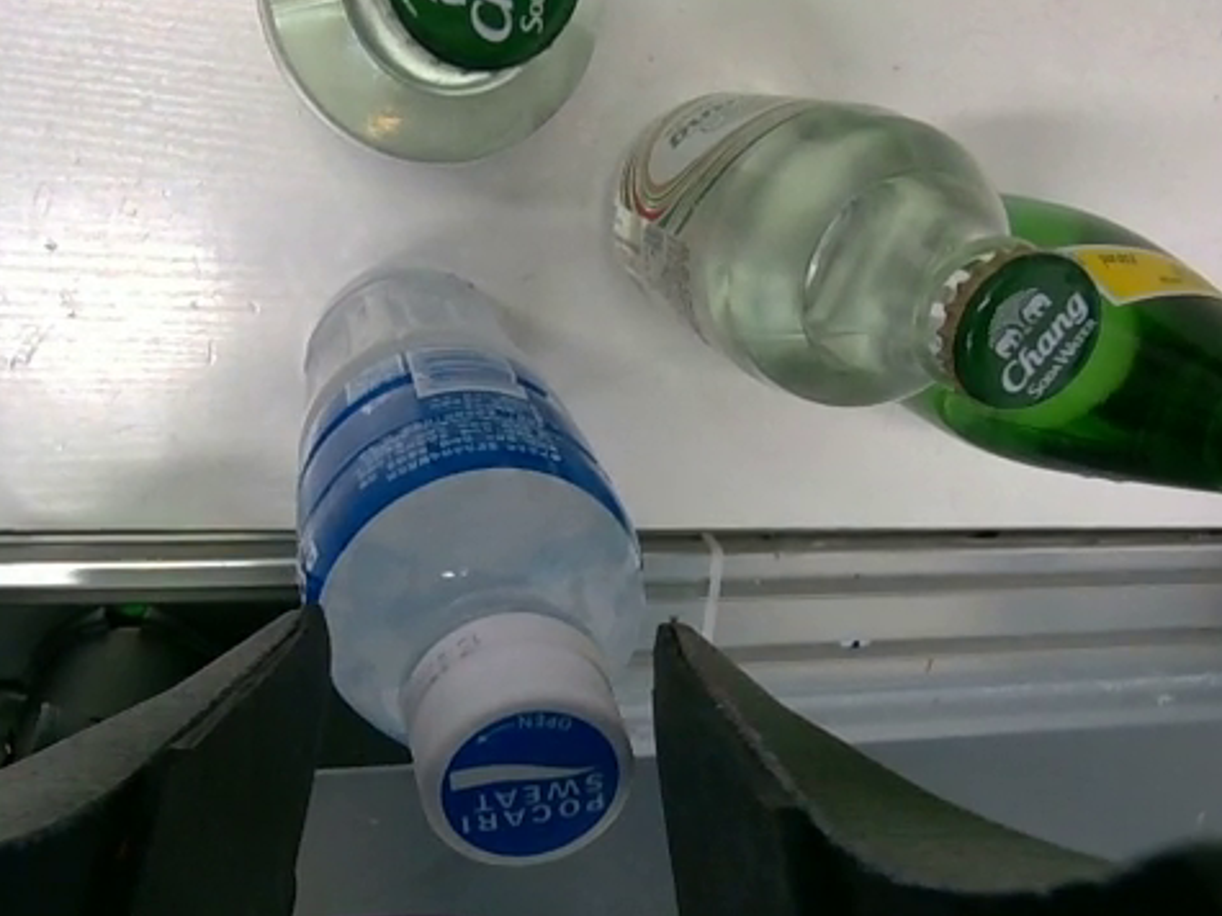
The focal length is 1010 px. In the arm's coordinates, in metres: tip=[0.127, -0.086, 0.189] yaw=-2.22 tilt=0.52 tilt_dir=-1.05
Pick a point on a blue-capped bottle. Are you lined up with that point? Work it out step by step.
Blue-capped bottle: pixel (466, 539)
Going straight down, the gripper lands at: (489, 638)
Gap right in the image ≈ 0.000 m
Gap up in the image ≈ 0.008 m
Image right, in the arm's axes = (cos(yaw), sin(yaw)) = (cos(-2.22), sin(-2.22)) = (-0.605, -0.797)
Image up, in the arm's axes = (-sin(yaw), cos(yaw)) = (0.797, -0.605)
Move = gap right × image right + gap up × image up = 0.000 × (-0.605, -0.797) + 0.008 × (0.797, -0.605) = (0.006, -0.005) m
New position = tip + move = (0.127, -0.086) + (0.006, -0.005) = (0.133, -0.091) m
Length of the move = √(0.006² + (-0.005)²) = 0.008 m
Lined up (within 0.02 m)? 0.008 < 0.02, so yes
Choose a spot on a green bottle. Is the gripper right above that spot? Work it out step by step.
Green bottle: pixel (1187, 394)
Going straight down, the gripper lands at: (489, 638)
Gap right in the image ≈ 0.157 m
Gap up in the image ≈ 0.018 m
Image right, in the arm's axes = (cos(yaw), sin(yaw)) = (cos(-2.22), sin(-2.22)) = (-0.605, -0.797)
Image up, in the arm's axes = (-sin(yaw), cos(yaw)) = (0.797, -0.605)
Move = gap right × image right + gap up × image up = 0.157 × (-0.605, -0.797) + 0.018 × (0.797, -0.605) = (-0.081, -0.136) m
New position = tip + move = (0.127, -0.086) + (-0.081, -0.136) = (0.046, -0.222) m
Length of the move = √((-0.081)² + (-0.136)²) = 0.158 m
Lined up (within 0.02 m)? 0.158 ≥ 0.02, so no
